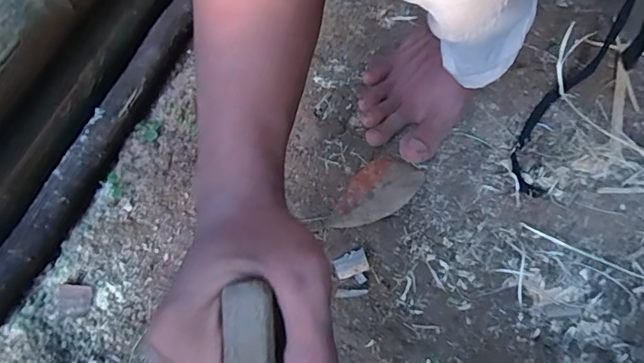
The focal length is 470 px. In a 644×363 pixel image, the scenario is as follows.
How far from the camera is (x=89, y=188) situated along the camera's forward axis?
443 millimetres

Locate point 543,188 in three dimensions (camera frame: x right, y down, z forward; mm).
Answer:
(197, 6, 414)

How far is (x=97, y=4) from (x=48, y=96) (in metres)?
0.103

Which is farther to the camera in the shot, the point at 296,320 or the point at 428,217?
the point at 428,217

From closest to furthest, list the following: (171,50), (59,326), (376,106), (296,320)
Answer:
(296,320), (59,326), (376,106), (171,50)

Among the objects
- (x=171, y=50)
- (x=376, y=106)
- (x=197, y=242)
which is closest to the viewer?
(x=197, y=242)

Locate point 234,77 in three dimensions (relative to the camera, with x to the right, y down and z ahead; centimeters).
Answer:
(-4.8, -5.6, 25.7)

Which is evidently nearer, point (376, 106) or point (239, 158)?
point (239, 158)

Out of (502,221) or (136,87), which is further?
(136,87)

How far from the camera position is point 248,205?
0.230 metres

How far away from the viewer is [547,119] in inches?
18.04

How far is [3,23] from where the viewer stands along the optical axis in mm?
365

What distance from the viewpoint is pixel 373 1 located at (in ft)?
1.795

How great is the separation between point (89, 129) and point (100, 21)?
0.111 m

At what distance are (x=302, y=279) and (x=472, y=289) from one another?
9.07 inches

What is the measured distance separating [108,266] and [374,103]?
28.7 cm

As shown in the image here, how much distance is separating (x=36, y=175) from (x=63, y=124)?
5.4 centimetres

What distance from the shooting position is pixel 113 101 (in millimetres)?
452

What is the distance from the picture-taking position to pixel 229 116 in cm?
25.2

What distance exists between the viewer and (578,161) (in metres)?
0.433

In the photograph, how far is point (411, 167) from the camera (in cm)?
43.3

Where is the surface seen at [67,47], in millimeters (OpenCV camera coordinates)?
(-230, -121, 428)

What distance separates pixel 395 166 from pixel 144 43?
0.288m
